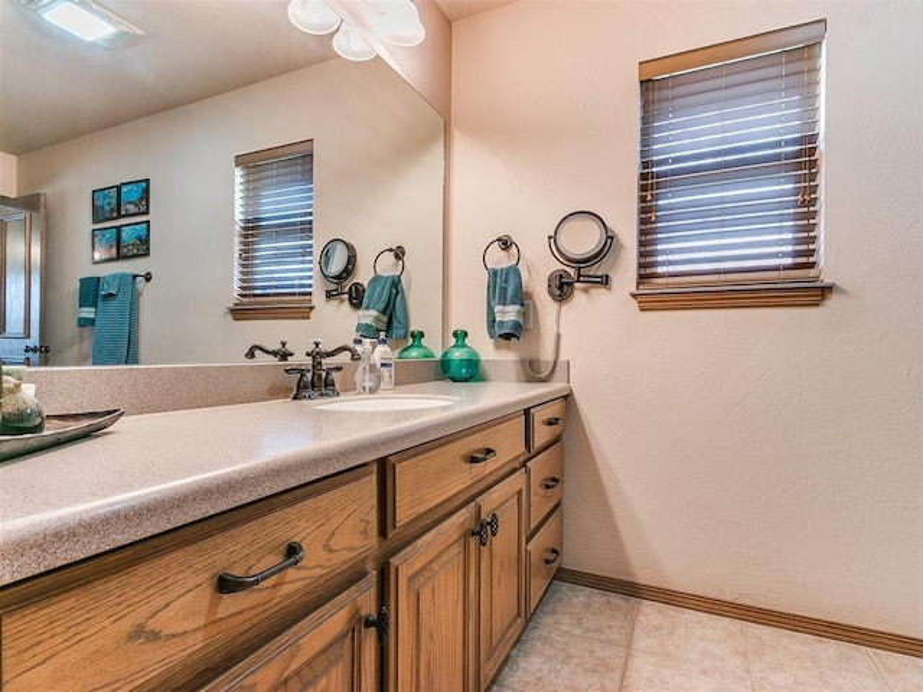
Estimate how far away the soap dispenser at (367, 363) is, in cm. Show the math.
Edge pixels: (368, 339), (367, 394)
Physical size ~ 17.6 cm
Size in pixels = sqrt((368 - 367)**2 + (394 - 339)**2) = 55 px
Focal length ~ 490 px
Distance = focal length * physical size / size in pixels = 490 * 17.6 / 55 = 156.8 cm
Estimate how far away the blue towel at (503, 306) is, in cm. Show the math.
Edge pixels: (505, 265), (505, 340)
Physical size ~ 29.9 cm
Size in pixels = 340 - 265 = 75 px
Distance = focal length * physical size / size in pixels = 490 * 29.9 / 75 = 195.3 cm
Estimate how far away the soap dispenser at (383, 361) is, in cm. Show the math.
Edge pixels: (383, 332), (385, 390)
Physical size ~ 20.3 cm
Size in pixels = sqrt((385 - 383)**2 + (390 - 332)**2) = 58 px
Distance = focal length * physical size / size in pixels = 490 * 20.3 / 58 = 171.5 cm
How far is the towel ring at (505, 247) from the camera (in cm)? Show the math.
Edge pixels: (482, 252), (521, 252)
Physical size ~ 16.3 cm
Size in pixels = 521 - 482 = 39 px
Distance = focal length * physical size / size in pixels = 490 * 16.3 / 39 = 204.8 cm
